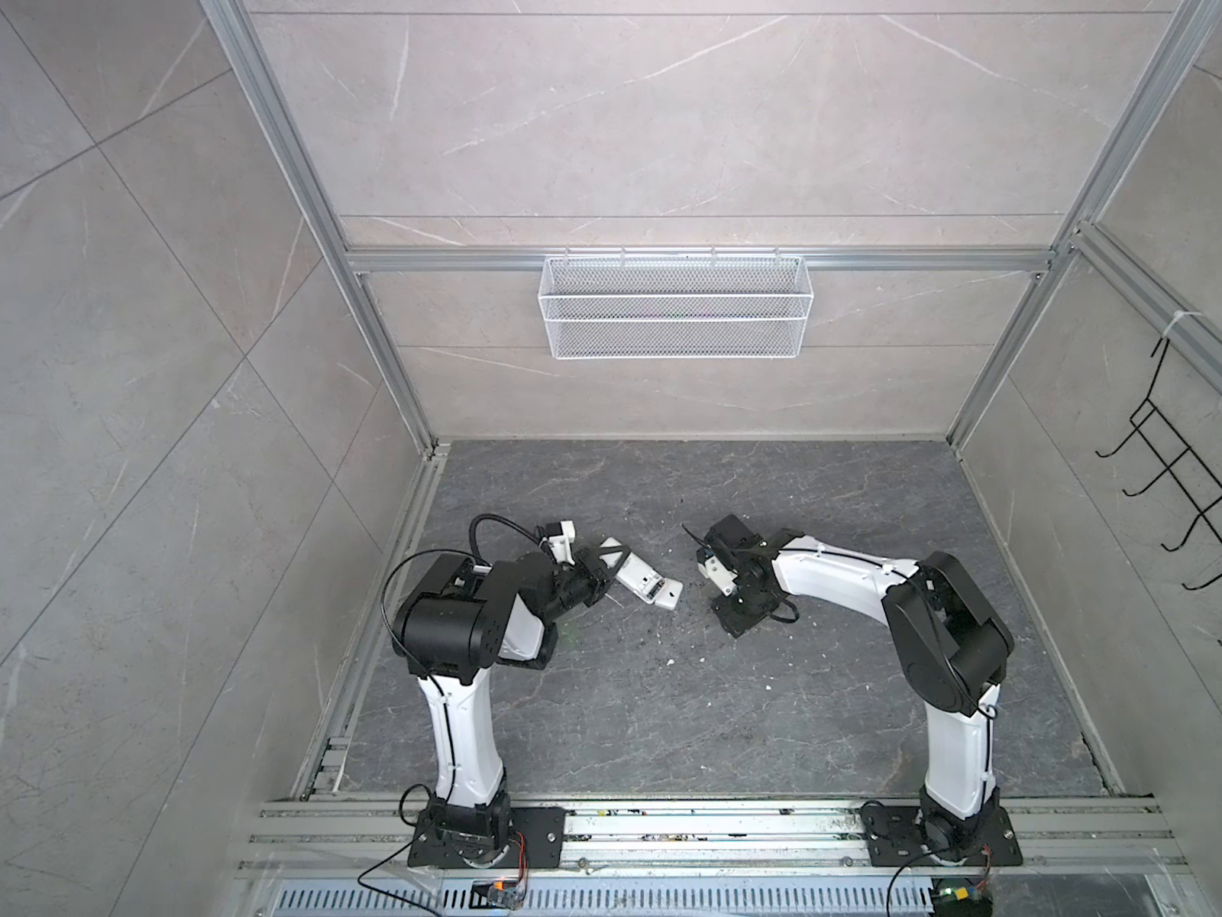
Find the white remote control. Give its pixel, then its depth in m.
(637, 574), 0.941 m
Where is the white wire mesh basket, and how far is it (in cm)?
(589, 314), 90.0 cm
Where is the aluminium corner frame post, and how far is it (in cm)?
(1126, 124), 78.5 cm
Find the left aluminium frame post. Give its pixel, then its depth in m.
(244, 43), 0.701 m
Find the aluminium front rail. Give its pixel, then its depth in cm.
(605, 836), 76.6 cm
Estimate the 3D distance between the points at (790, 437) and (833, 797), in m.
0.72
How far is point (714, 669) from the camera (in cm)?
90.2
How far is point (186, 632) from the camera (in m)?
0.66
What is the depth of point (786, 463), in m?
1.20
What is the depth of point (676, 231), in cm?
91.4
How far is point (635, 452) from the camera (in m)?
1.21
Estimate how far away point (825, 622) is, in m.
0.96
